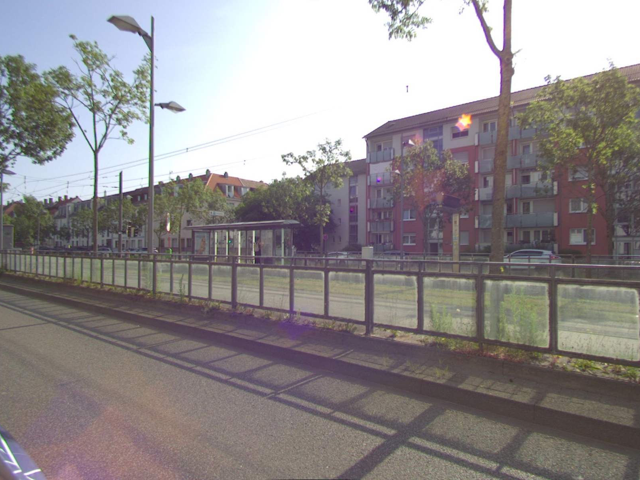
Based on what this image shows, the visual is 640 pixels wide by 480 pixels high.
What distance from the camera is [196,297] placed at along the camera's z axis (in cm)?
780

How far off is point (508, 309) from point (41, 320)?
396 inches

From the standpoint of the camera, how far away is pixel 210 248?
28.5m

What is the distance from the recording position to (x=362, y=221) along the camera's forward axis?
54.0m

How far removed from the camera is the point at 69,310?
9425 millimetres

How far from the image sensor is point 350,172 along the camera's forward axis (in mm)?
21123

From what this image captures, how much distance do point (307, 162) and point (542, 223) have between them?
24.5 metres

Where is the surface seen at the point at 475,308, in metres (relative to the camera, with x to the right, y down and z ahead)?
(3.63, 1.55, 9.39)

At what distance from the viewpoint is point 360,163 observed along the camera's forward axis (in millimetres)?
58620

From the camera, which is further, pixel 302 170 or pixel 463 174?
pixel 463 174

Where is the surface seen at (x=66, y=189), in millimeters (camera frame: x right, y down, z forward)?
(-21665, -4193, 33896)

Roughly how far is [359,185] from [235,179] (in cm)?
2996

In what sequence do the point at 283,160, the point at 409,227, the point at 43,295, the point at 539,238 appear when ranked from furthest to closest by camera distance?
1. the point at 409,227
2. the point at 539,238
3. the point at 283,160
4. the point at 43,295

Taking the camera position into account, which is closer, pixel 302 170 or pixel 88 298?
pixel 88 298

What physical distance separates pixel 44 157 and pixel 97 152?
10.8 meters

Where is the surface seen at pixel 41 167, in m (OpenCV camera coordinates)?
(-14.59, -3.70, 20.74)

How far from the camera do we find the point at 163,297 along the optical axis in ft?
27.8

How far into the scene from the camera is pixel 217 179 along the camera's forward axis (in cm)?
7080

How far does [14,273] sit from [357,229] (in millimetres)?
42136

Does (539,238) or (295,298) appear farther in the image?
(539,238)

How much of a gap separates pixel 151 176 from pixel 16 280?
33.6 feet

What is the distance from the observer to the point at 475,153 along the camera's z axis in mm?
39123

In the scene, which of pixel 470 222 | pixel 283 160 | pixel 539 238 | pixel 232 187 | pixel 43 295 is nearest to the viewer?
pixel 43 295
